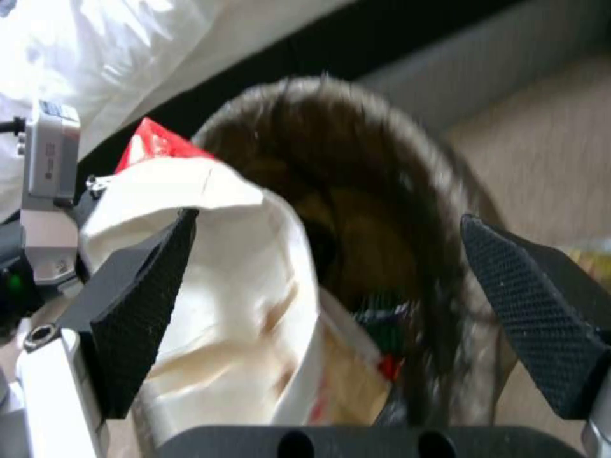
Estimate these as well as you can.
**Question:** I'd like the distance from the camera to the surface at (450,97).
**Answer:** 731mm

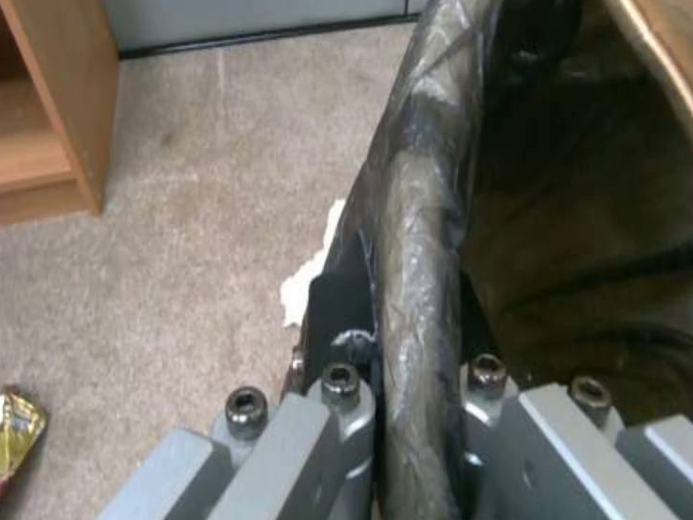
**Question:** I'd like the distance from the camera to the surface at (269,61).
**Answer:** 841mm

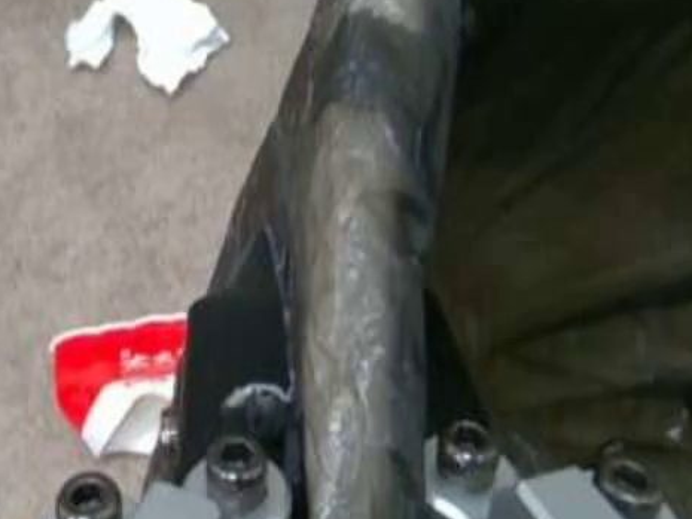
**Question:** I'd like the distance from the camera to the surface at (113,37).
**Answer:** 757mm

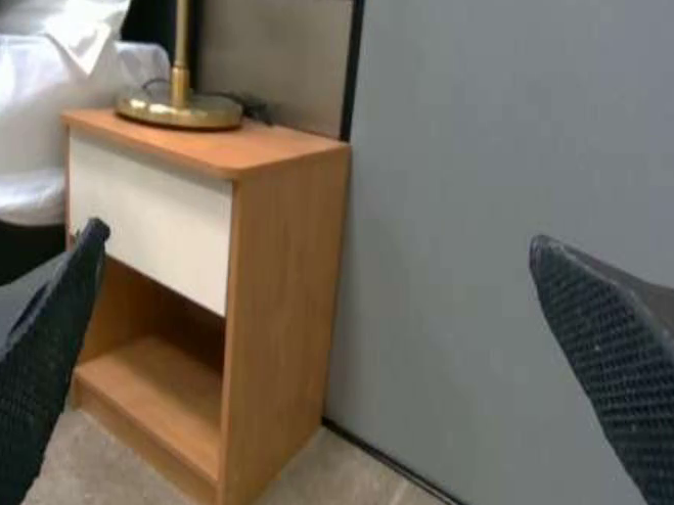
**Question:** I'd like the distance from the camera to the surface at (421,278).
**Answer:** 836mm

